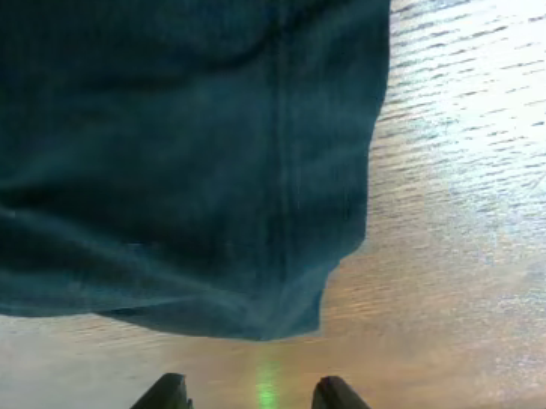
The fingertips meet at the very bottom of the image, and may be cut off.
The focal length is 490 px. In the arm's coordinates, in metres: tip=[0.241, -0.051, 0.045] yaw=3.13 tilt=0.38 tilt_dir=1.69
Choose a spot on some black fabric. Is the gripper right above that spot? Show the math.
Black fabric: pixel (72, 119)
Spot straight below the gripper: (242, 218)
Gap right in the picture: about -0.038 m
Gap up in the picture: about 0.030 m
Picture right, in the arm's axes = (cos(yaw), sin(yaw)) = (cos(3.13), sin(3.13)) = (-1.000, 0.012)
Picture up, in the arm's axes = (-sin(yaw), cos(yaw)) = (-0.012, -1.000)
Move = gap right * picture right + gap up * picture up = -0.038 * (-1.000, 0.012) + 0.030 * (-0.012, -1.000) = (0.038, -0.030) m
Target = tip + move = (0.241, -0.051) + (0.038, -0.030) = (0.279, -0.081) m
Length of the move = sqrt(0.038^2 + (-0.030)^2) = 0.048 m
Lined up (within 0.02 m)? 0.048 >= 0.02, so no
